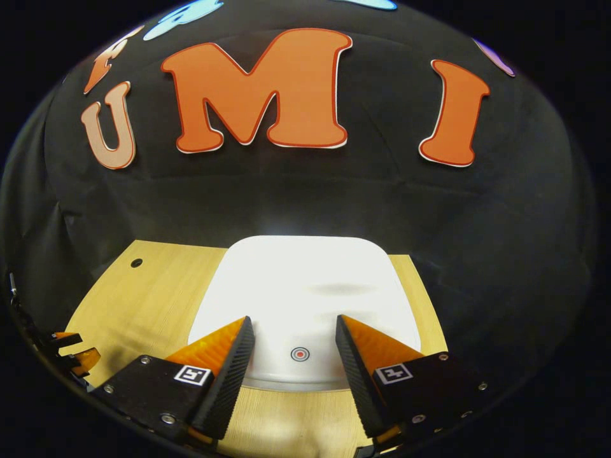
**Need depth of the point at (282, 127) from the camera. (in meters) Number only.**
0.311

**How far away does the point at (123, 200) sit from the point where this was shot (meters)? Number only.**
0.470

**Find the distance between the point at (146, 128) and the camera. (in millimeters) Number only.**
289

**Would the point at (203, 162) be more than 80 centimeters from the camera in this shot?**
nope

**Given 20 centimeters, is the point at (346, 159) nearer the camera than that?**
nope

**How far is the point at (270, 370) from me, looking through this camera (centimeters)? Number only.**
11.5

